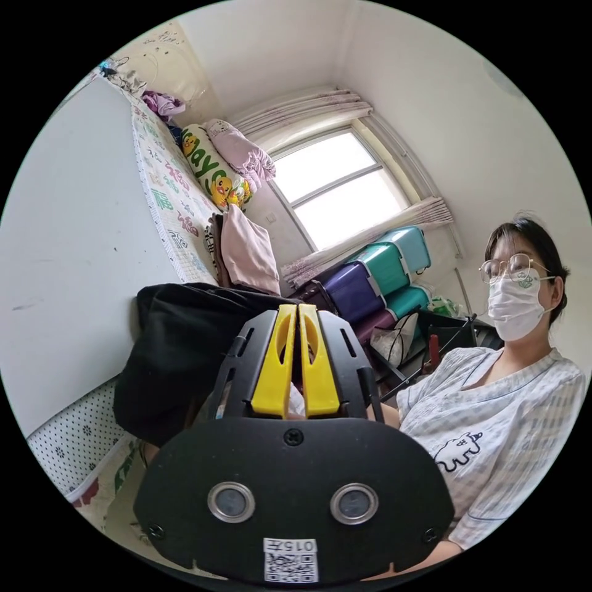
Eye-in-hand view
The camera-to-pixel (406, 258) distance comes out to 4.3 ft.
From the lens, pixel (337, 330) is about 0.3 ft away.
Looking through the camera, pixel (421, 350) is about 4.1 ft away.
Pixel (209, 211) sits 3.3 ft from the camera.
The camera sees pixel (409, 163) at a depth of 5.6 ft.
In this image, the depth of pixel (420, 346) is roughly 4.2 ft.
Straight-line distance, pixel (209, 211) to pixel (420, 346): 6.5 ft.
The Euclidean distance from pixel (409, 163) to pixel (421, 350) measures 8.3 ft.
